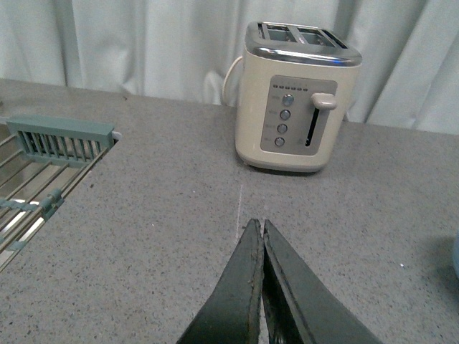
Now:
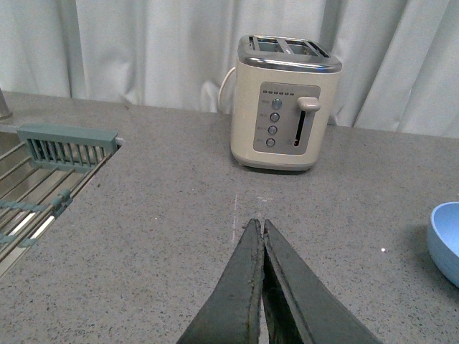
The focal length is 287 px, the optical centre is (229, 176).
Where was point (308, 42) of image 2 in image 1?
[323, 31]
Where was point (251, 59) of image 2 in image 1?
[260, 49]
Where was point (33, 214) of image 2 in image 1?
[23, 213]
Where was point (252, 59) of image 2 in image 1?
[261, 50]
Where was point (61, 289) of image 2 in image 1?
[45, 308]
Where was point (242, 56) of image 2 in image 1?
[251, 45]
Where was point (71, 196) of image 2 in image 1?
[62, 196]
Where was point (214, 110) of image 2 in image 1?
[218, 102]
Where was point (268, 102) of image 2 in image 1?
[279, 98]
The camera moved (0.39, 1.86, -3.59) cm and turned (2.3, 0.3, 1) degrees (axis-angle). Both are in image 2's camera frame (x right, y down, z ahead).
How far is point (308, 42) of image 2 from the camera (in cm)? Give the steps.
In image 1: (323, 31)
Lens distortion: small
Corrected for the turn = (323, 31) rotated by (-2.3, -0.3, -1) degrees = (317, 44)
Disparity in x = 317 - 308 = 9 px, too small to triangulate
Depth: about 53.2 cm
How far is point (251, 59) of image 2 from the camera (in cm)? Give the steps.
In image 1: (260, 49)
Lens distortion: small
Corrected for the turn = (260, 49) rotated by (-2.3, -0.3, -1) degrees = (256, 62)
Disparity in x = 256 - 251 = 5 px, too small to triangulate
Depth: about 39.8 cm
